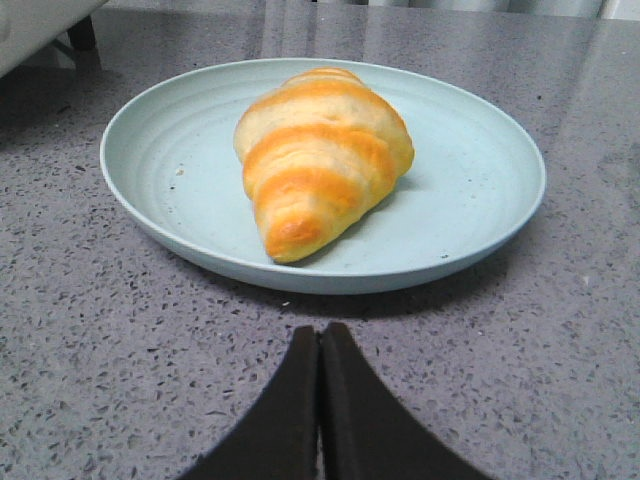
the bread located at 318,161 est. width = 7.6 centimetres
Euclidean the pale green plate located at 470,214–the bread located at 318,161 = 8.1 centimetres
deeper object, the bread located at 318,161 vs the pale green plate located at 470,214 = The pale green plate
